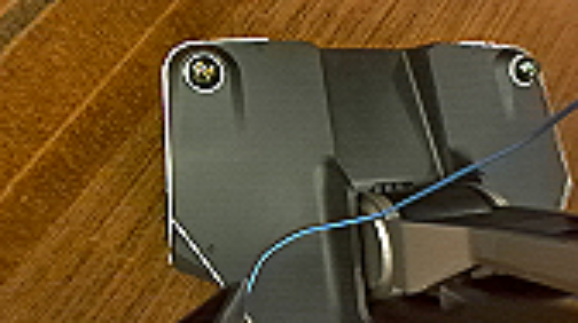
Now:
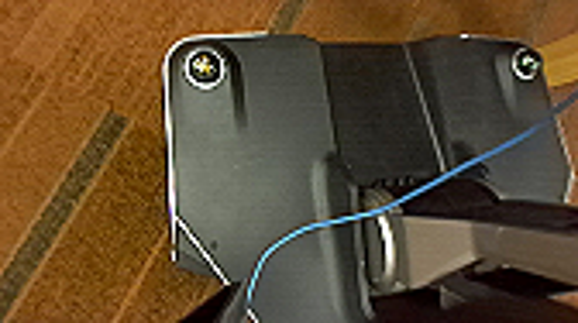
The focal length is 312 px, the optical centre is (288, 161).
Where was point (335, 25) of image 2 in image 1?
[347, 33]
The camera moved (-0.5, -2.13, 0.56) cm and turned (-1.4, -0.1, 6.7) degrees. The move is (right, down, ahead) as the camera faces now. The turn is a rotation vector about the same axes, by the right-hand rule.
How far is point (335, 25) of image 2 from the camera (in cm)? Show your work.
Match in image 1: (347, 33)
Lens distortion: small
Corrected for the turn = (347, 33) rotated by (1.4, 0.1, -6.7) degrees = (332, 18)
Parallax in y = 18 - 25 = -7 px, too small to triangulate
Depth ≈ 79.2 cm
